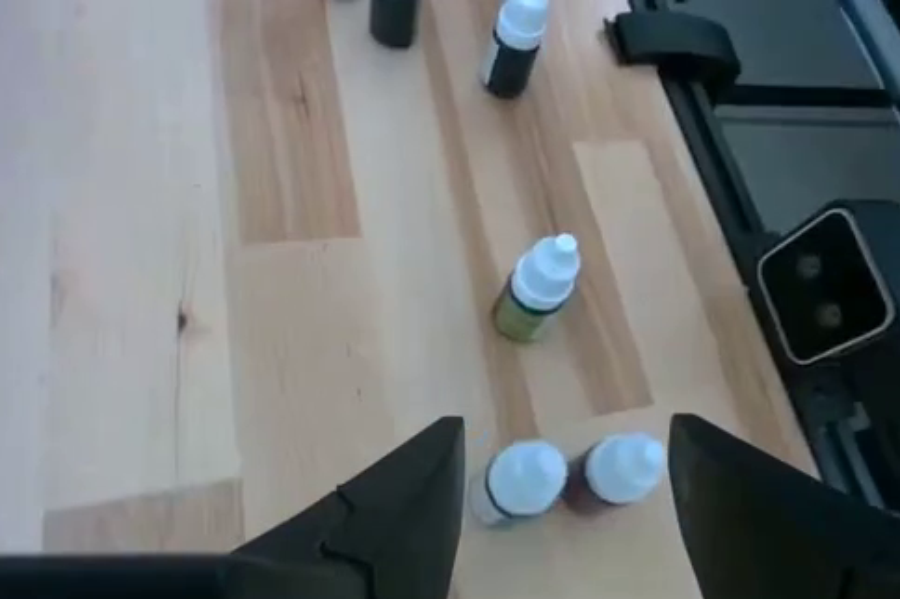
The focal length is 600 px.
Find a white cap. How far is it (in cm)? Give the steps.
Location: (627, 458)
Edges: (624, 434), (624, 503)
Size in pixels = 503 - 434 = 69 px
Actual size ≈ 1.8 cm
Distance = focal length · actual size / size in pixels = 600 · 1.8 / 69 = 15.7 cm
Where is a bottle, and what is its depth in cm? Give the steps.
Location: (540, 285)
Edges: (513, 273), (566, 300)
Size in pixels = √((566 - 513)² + (300 - 273)²) = 59 px
Actual size ≈ 1.8 cm
Distance = focal length · actual size / size in pixels = 600 · 1.8 / 59 = 18.3 cm
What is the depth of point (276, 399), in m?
0.176
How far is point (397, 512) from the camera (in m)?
0.069
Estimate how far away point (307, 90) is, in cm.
22.2
